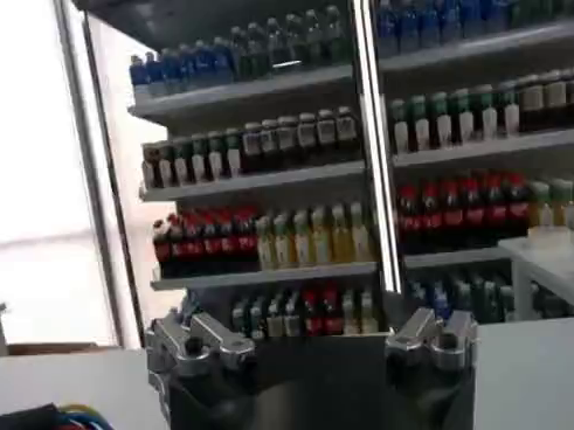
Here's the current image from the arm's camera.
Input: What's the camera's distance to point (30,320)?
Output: 252.7 cm
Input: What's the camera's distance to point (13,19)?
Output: 230.9 cm
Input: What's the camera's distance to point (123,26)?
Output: 156.0 cm
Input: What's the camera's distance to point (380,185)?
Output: 121.5 cm
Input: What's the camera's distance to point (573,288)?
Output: 73.5 cm
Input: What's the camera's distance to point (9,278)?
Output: 252.7 cm
